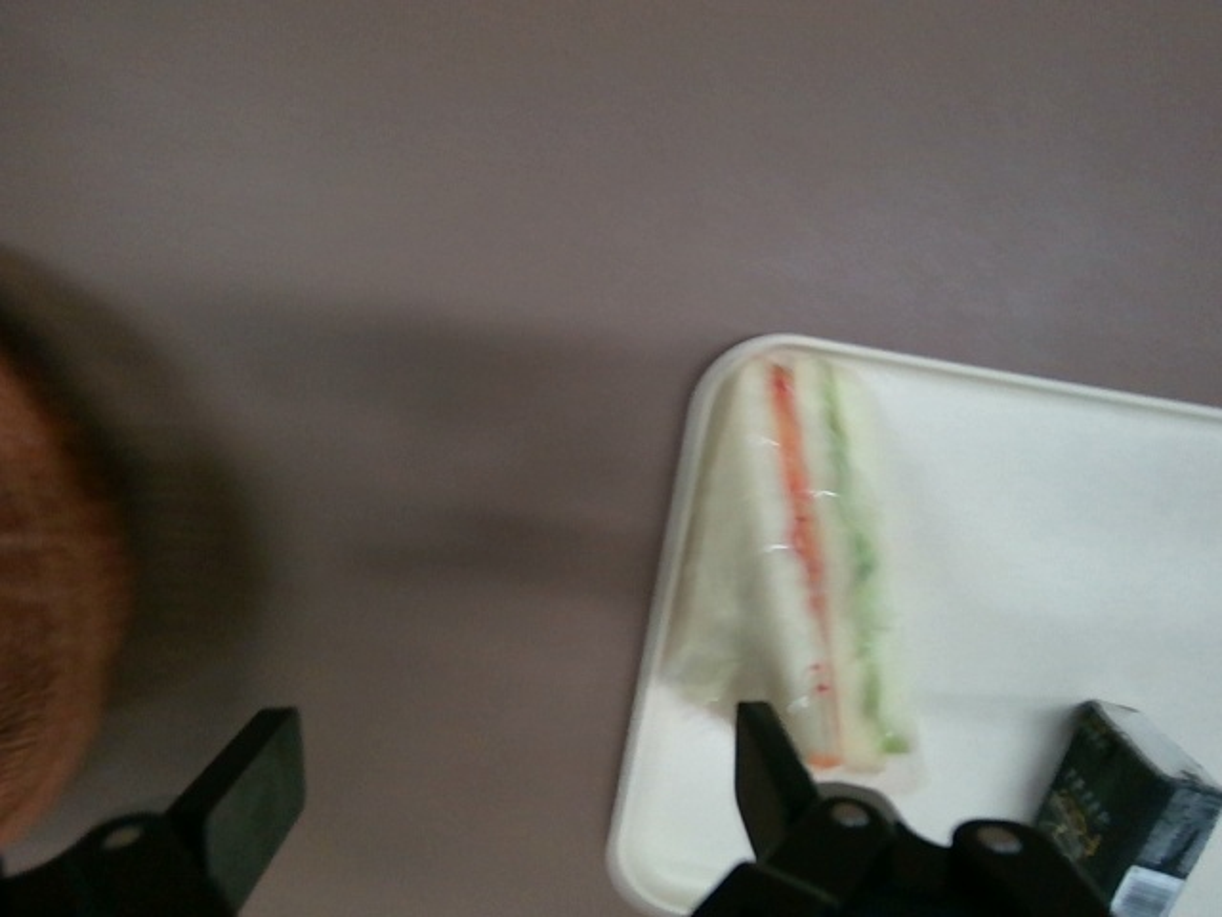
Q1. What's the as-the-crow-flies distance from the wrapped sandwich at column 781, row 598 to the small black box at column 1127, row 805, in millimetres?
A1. 158

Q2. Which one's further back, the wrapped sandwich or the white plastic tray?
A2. white plastic tray

